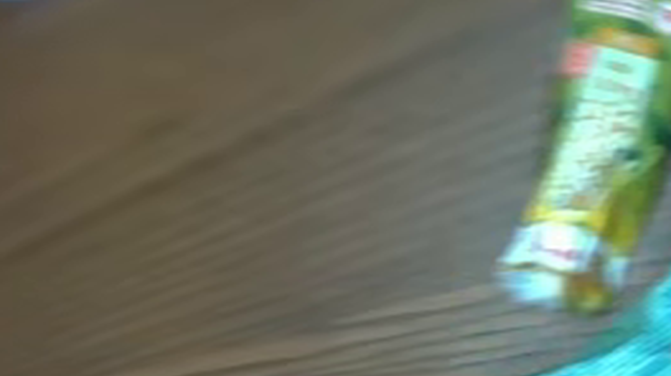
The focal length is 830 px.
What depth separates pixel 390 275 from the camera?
381mm

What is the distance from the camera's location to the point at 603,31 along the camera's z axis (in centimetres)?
31.4

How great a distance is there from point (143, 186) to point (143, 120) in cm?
3.4

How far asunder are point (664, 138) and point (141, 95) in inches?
10.33

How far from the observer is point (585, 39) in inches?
12.46

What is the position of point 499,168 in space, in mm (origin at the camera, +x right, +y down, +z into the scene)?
(75, -9, 369)

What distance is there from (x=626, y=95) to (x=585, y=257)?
65 mm

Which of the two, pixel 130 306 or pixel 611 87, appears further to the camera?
pixel 130 306

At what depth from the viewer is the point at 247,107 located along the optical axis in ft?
1.373

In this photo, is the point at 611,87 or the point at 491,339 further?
the point at 491,339

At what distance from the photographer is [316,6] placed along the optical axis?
1.352ft

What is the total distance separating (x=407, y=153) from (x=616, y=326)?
0.404 ft

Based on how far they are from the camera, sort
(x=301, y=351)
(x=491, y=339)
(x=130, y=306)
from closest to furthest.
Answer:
1. (x=491, y=339)
2. (x=301, y=351)
3. (x=130, y=306)

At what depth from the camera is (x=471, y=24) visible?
15.07 inches

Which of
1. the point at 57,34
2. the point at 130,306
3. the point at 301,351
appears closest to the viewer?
the point at 301,351

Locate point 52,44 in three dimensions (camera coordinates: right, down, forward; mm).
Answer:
(-148, -75, 465)

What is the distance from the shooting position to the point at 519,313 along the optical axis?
35.7cm

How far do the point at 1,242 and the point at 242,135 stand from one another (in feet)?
0.487

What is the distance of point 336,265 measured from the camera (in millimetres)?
391

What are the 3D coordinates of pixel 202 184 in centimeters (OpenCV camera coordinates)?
(-6.4, -0.1, 42.2)

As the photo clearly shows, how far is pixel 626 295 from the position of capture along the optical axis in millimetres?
342

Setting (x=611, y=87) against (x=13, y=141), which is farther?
(x=13, y=141)

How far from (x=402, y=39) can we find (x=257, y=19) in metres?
0.077
